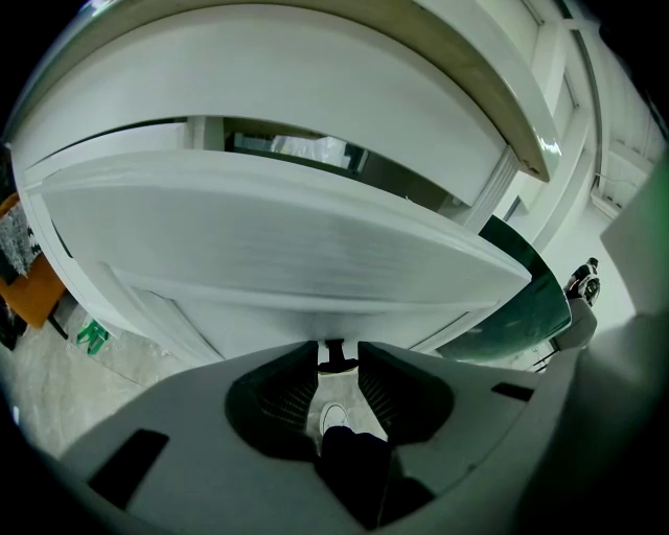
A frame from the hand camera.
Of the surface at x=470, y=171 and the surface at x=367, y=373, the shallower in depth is the surface at x=367, y=373.
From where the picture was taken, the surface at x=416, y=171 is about 121 mm away.
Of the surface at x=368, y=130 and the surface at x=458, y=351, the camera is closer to the surface at x=368, y=130.
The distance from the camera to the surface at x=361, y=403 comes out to 464 mm.
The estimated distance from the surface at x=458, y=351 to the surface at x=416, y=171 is 995 mm.
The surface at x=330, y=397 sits 465 mm from the camera.
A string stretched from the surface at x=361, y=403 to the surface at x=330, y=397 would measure 116 mm.
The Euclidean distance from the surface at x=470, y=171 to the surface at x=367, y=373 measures 212 mm.
